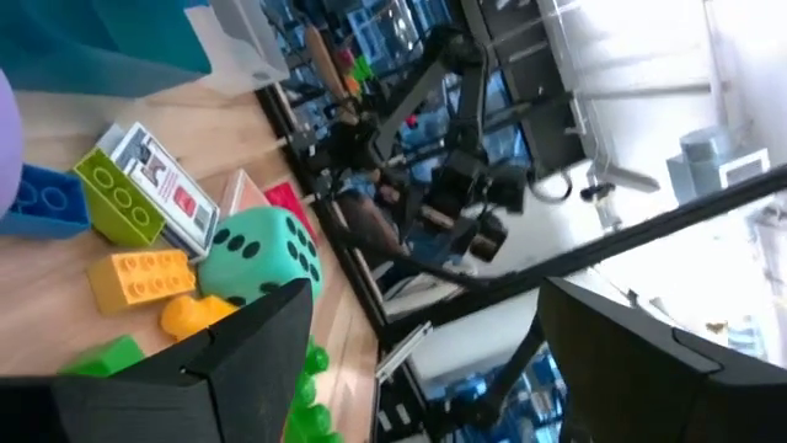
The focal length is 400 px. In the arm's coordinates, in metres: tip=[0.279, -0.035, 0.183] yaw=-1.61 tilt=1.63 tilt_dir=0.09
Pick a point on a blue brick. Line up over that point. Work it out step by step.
Blue brick: pixel (47, 215)
Spot straight below the gripper: below the picture
Gap right in the picture ≈ -0.082 m
Gap up in the picture ≈ 0.099 m
Picture right, in the arm's axes = (cos(yaw), sin(yaw)) = (cos(-1.61), sin(-1.61)) = (-0.039, -0.999)
Picture up, in the arm's axes = (-sin(yaw), cos(yaw)) = (0.999, -0.039)
Move = gap right · picture right + gap up · picture up = -0.082 · (-0.039, -0.999) + 0.099 · (0.999, -0.039) = (0.102, 0.078) m
Goal = tip + move = (0.279, -0.035) + (0.102, 0.078) = (0.381, 0.043) m
Length of the move = √(0.102² + 0.078²) = 0.128 m
Lined up before the move (within 0.02 m)? 0.128 ≥ 0.02, so no
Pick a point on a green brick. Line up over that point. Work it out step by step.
Green brick: pixel (127, 217)
Spot straight below the gripper: below the picture
Gap right in the picture ≈ -0.070 m
Gap up in the picture ≈ 0.149 m
Picture right, in the arm's axes = (cos(yaw), sin(yaw)) = (cos(-1.61), sin(-1.61)) = (-0.039, -0.999)
Picture up, in the arm's axes = (-sin(yaw), cos(yaw)) = (0.999, -0.039)
Move = gap right · picture right + gap up · picture up = -0.070 · (-0.039, -0.999) + 0.149 · (0.999, -0.039) = (0.152, 0.064) m
Goal = tip + move = (0.279, -0.035) + (0.152, 0.064) = (0.431, 0.029) m
Length of the move = √(0.152² + 0.064²) = 0.165 m
Lined up before the move (within 0.02 m)? 0.165 ≥ 0.02, so no
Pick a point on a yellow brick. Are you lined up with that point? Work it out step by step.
Yellow brick: pixel (135, 277)
Spot straight below the gripper: below the picture
Gap right in the picture ≈ -0.032 m
Gap up in the picture ≈ 0.128 m
Picture right, in the arm's axes = (cos(yaw), sin(yaw)) = (cos(-1.61), sin(-1.61)) = (-0.039, -0.999)
Picture up, in the arm's axes = (-sin(yaw), cos(yaw)) = (0.999, -0.039)
Move = gap right · picture right + gap up · picture up = -0.032 · (-0.039, -0.999) + 0.128 · (0.999, -0.039) = (0.129, 0.027) m
Goal = tip + move = (0.279, -0.035) + (0.129, 0.027) = (0.408, -0.008) m
Length of the move = √(0.129² + 0.027²) = 0.132 m
Lined up (within 0.02 m)? 0.132 ≥ 0.02, so no
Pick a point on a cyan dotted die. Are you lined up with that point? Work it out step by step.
Cyan dotted die: pixel (263, 251)
Spot straight below the gripper: below the picture
Gap right in the picture ≈ -0.006 m
Gap up in the picture ≈ 0.202 m
Picture right, in the arm's axes = (cos(yaw), sin(yaw)) = (cos(-1.61), sin(-1.61)) = (-0.039, -0.999)
Picture up, in the arm's axes = (-sin(yaw), cos(yaw)) = (0.999, -0.039)
Move = gap right · picture right + gap up · picture up = -0.006 · (-0.039, -0.999) + 0.202 · (0.999, -0.039) = (0.202, -0.002) m
Goal = tip + move = (0.279, -0.035) + (0.202, -0.002) = (0.481, -0.037) m
Length of the move = √(0.202² + (-0.002)²) = 0.202 m
Lined up (within 0.02 m)? 0.202 ≥ 0.02, so no
